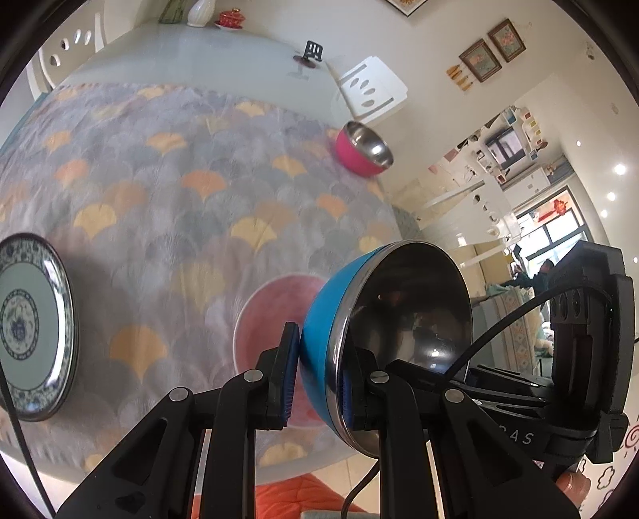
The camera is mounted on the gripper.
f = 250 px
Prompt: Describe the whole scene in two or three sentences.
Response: A black gripper is at a table covered with a scallop-patterned cloth, with a blue metal-lined bowl between its jaws. A plate, a pink bowl and a small pink metal-lined bowl are also on the table. Behind it are white chairs, framed pictures on a wall and a bright room with large windows.

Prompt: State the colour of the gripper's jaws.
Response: Black

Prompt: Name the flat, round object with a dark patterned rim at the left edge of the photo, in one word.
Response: Plate

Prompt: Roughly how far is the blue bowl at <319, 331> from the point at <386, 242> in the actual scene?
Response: 33 centimeters

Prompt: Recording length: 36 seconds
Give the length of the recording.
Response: 36 seconds

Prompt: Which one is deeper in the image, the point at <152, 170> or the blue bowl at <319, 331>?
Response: the point at <152, 170>

